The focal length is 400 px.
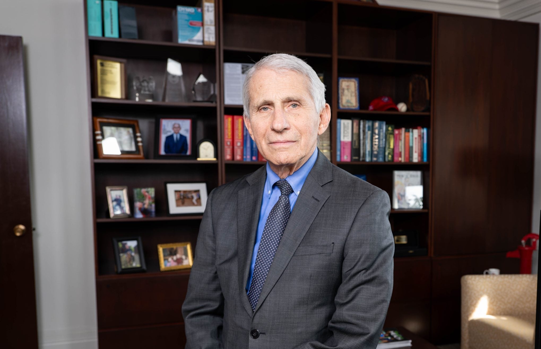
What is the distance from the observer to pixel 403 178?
3.09 metres

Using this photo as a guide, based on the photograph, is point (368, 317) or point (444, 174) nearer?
point (368, 317)

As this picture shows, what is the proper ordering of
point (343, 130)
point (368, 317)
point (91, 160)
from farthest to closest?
1. point (343, 130)
2. point (91, 160)
3. point (368, 317)

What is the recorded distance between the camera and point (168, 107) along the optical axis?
271 cm

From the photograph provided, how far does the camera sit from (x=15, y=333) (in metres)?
2.66

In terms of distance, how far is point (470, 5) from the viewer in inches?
142

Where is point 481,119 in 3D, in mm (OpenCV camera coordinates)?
(1642, -432, 3086)

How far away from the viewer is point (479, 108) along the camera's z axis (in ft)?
10.1

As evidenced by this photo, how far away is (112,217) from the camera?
258 cm

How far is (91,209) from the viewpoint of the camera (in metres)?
2.91

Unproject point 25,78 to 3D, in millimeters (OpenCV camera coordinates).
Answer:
(-1691, -662, 2744)

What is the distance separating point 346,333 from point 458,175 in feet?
7.92

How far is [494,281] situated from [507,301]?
0.50 ft

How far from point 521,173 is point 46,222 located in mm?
3662

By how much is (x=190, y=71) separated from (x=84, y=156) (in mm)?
995

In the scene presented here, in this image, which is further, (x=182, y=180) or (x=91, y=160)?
(x=182, y=180)

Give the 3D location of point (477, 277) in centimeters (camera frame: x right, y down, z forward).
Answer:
(131, 65, 252)

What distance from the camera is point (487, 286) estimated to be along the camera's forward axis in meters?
2.50

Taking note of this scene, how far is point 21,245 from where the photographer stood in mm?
2615

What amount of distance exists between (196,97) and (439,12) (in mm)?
1922

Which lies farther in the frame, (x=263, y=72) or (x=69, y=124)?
(x=69, y=124)

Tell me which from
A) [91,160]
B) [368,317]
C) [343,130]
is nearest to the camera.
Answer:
[368,317]

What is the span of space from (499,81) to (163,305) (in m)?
3.00
